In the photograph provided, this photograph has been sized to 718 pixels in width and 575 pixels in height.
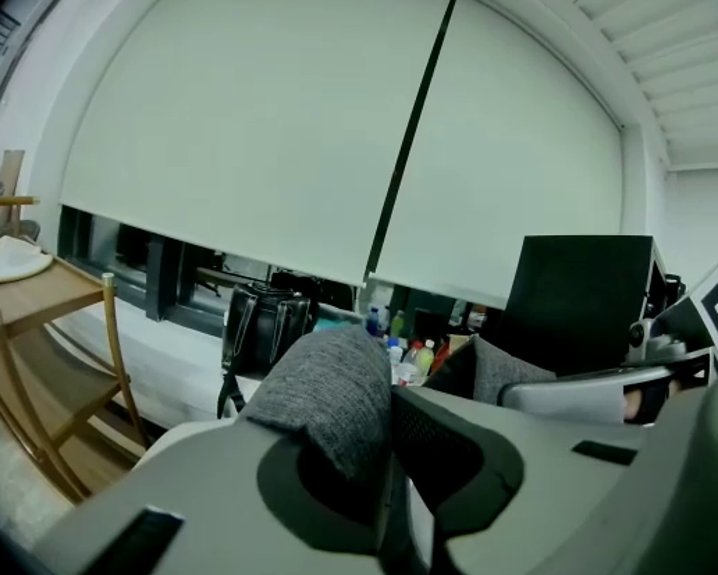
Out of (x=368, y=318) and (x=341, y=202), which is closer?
(x=341, y=202)

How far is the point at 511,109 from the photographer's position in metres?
0.607

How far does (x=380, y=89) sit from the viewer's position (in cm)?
57.2

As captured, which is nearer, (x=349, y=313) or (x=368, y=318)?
(x=368, y=318)

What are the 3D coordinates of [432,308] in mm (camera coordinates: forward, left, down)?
(1322, -478, 141)

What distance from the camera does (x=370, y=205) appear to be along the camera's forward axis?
0.656m

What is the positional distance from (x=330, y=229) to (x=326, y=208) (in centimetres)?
6.8

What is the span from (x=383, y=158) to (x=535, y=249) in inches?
21.65

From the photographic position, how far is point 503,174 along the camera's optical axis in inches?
26.24

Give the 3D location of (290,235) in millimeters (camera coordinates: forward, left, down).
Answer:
(653, 221, -162)

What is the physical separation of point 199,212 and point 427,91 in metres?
0.925

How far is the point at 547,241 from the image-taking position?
1.328 ft

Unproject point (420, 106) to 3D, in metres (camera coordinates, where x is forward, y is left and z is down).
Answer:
(0.594, -0.206, -0.663)

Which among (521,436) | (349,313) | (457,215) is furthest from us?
(349,313)

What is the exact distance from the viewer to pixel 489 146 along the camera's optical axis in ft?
2.098

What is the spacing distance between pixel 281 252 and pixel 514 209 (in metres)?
0.915

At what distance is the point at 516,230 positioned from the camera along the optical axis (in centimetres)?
71.8

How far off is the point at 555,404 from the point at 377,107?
2.820ft

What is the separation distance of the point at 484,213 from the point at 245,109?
95.4cm

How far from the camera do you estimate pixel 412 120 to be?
0.605 metres

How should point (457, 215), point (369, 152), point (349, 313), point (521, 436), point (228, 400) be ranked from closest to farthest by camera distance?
point (521, 436), point (228, 400), point (369, 152), point (457, 215), point (349, 313)

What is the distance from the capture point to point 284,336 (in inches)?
24.12

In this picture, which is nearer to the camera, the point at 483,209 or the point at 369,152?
the point at 369,152
